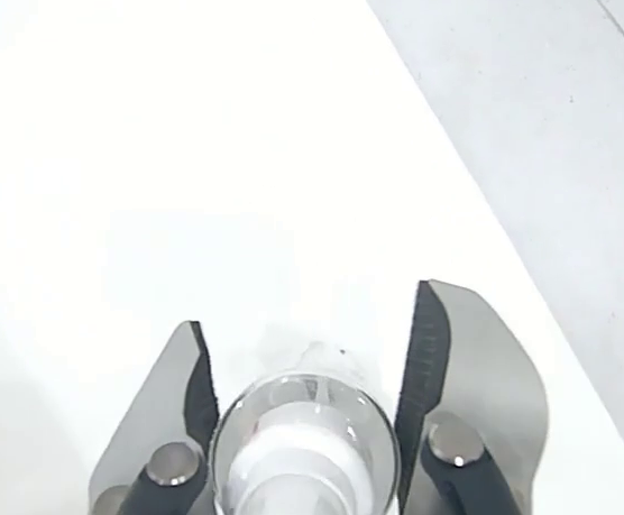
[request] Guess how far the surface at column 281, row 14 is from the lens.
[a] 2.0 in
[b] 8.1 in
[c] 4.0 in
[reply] b
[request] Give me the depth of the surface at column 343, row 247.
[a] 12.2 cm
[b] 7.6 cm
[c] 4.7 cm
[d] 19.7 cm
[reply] d
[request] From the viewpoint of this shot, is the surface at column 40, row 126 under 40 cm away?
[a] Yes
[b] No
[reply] a
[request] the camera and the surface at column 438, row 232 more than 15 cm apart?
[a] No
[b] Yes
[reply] b
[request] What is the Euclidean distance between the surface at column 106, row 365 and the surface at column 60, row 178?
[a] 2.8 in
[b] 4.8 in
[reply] a
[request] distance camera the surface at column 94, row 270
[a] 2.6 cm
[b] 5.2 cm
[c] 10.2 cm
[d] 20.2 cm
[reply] d
